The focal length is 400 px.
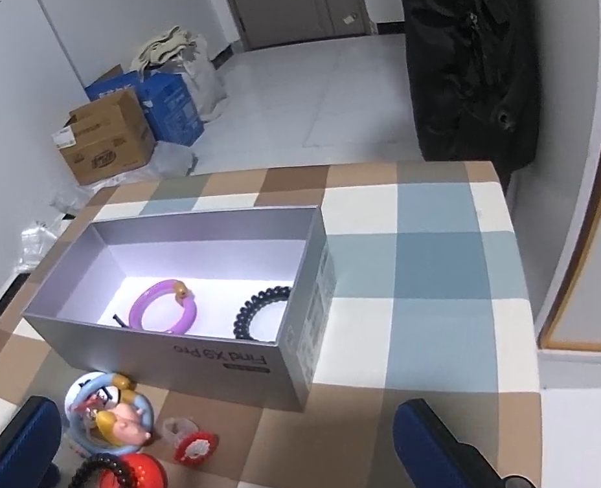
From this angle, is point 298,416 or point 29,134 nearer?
point 298,416

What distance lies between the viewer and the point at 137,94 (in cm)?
121.6

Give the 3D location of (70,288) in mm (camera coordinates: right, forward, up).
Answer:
(-165, 253, -30)

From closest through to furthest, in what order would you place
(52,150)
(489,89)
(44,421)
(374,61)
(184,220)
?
1. (44,421)
2. (184,220)
3. (489,89)
4. (52,150)
5. (374,61)

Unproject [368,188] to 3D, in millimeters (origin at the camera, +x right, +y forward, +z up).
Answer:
(59, 339, 48)

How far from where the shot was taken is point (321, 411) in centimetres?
19.7

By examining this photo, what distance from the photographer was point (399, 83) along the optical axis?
1.560 metres

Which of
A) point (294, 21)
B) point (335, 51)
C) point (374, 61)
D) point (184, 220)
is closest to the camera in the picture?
point (184, 220)

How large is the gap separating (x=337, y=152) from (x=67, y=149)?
84.3cm

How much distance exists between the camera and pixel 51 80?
3.564ft

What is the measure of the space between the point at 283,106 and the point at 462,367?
1518 millimetres

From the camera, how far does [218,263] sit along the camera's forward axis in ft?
0.902

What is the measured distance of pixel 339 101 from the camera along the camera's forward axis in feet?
4.965

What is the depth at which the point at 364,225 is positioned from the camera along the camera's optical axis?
303 millimetres

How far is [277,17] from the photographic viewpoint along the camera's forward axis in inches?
88.97

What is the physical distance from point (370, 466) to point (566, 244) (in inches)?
13.62

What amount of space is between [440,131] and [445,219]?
250mm

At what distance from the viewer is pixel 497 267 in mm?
243

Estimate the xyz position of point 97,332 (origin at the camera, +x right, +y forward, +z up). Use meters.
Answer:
(-0.108, 0.191, -0.047)

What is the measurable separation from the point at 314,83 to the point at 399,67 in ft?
1.352

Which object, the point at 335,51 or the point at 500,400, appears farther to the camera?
the point at 335,51

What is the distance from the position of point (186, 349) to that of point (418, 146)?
3.696ft
